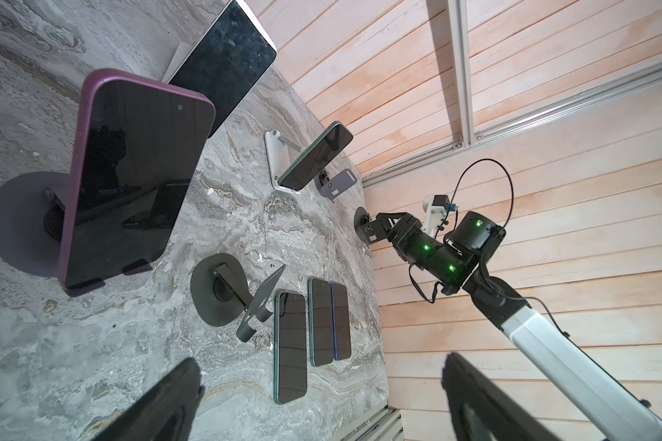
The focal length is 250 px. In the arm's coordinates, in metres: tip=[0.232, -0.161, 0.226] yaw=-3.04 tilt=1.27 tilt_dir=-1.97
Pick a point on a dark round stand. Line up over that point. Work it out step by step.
Dark round stand: pixel (27, 216)
Where the gripper would land: (88, 379)
Gap right in the image ≈ -0.077 m
Gap up in the image ≈ 0.101 m
Image right, in the arm's axes = (cos(yaw), sin(yaw)) = (cos(-3.04), sin(-3.04)) = (-0.995, -0.101)
Image up, in the arm's axes = (-sin(yaw), cos(yaw)) = (0.101, -0.995)
Move = gap right × image right + gap up × image up = -0.077 × (-0.995, -0.101) + 0.101 × (0.101, -0.995) = (0.087, -0.093) m
Goal = tip + move = (0.232, -0.161) + (0.087, -0.093) = (0.319, -0.254) m
Length of the move = √(0.087² + (-0.093)²) = 0.127 m
Lined up already (within 0.02 m)? 0.127 ≥ 0.02, so no
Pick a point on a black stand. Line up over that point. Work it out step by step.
Black stand: pixel (221, 296)
Where the gripper would land: (88, 379)
Gap right in the image ≈ 0.101 m
Gap up in the image ≈ 0.085 m
Image right, in the arm's axes = (cos(yaw), sin(yaw)) = (cos(-3.04), sin(-3.04)) = (-0.995, -0.101)
Image up, in the arm's axes = (-sin(yaw), cos(yaw)) = (0.101, -0.995)
Move = gap right × image right + gap up × image up = 0.101 × (-0.995, -0.101) + 0.085 × (0.101, -0.995) = (-0.092, -0.095) m
Goal = tip + move = (0.232, -0.161) + (-0.092, -0.095) = (0.140, -0.256) m
Length of the move = √((-0.092)² + (-0.095)²) = 0.132 m
Lined up already (within 0.02 m)? 0.132 ≥ 0.02, so no
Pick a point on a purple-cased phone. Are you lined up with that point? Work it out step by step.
Purple-cased phone: pixel (113, 80)
Where the gripper would land: (88, 379)
Gap right in the image ≈ -0.085 m (measured in the arm's xy plane; from this camera angle, the point appears right of the landing spot)
Gap up in the image ≈ 0.109 m
Image right, in the arm's axes = (cos(yaw), sin(yaw)) = (cos(-3.04), sin(-3.04)) = (-0.995, -0.101)
Image up, in the arm's axes = (-sin(yaw), cos(yaw)) = (0.101, -0.995)
Move = gap right × image right + gap up × image up = -0.085 × (-0.995, -0.101) + 0.109 × (0.101, -0.995) = (0.096, -0.100) m
Goal = tip + move = (0.232, -0.161) + (0.096, -0.100) = (0.328, -0.261) m
Length of the move = √(0.096² + (-0.100)²) = 0.139 m
Lined up (within 0.02 m)? 0.139 ≥ 0.02, so no
